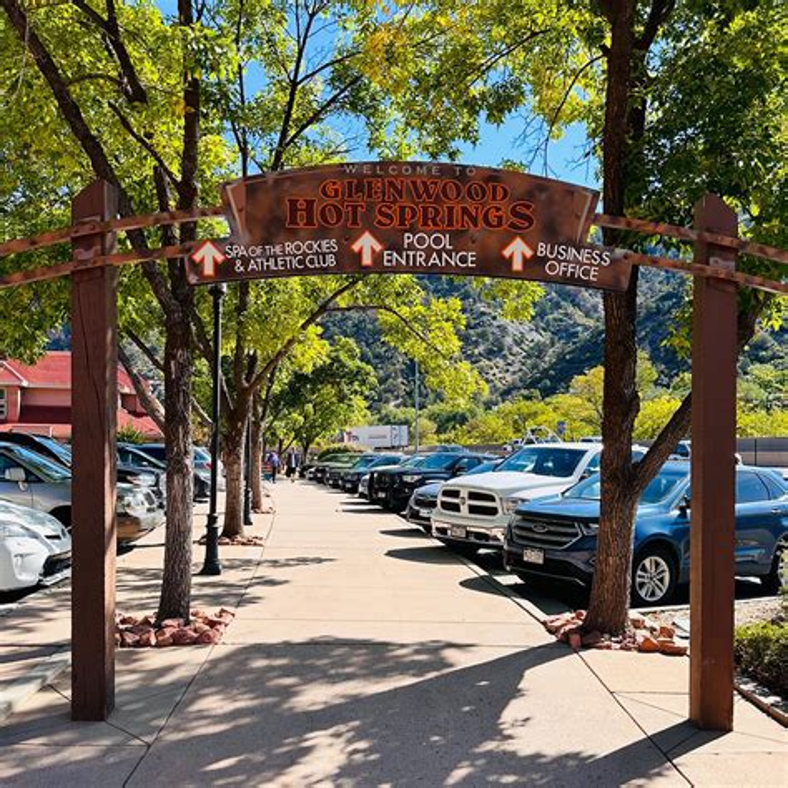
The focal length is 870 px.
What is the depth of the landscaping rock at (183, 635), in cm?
747.3
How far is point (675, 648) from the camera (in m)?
7.430
